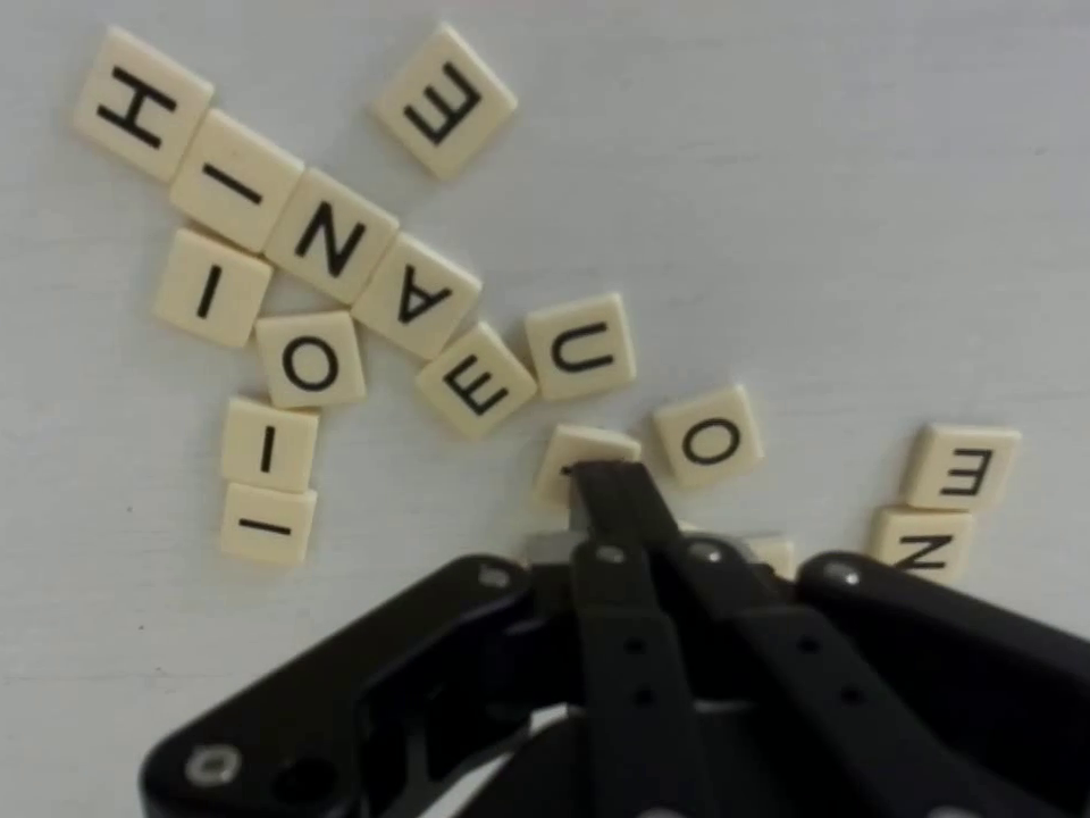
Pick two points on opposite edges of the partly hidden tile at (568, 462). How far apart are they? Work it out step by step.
True span ≈ 2.1 cm
Edge pixels: (533, 486), (615, 432)
Span in pixels = √((615 − 533)² + (486 − 432)²) = 98 px
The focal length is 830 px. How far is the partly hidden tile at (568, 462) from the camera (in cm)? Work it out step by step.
Distance = focal length × true span ÷ span in pixels = 830 × 2.1 ÷ 98 = 17.8 cm
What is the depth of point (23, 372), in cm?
16.7
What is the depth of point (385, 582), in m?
0.189
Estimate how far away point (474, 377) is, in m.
0.164
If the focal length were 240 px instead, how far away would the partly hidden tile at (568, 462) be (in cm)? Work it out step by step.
Distance = focal length × true span ÷ span in pixels = 240 × 2.1 ÷ 98 = 5.1 cm
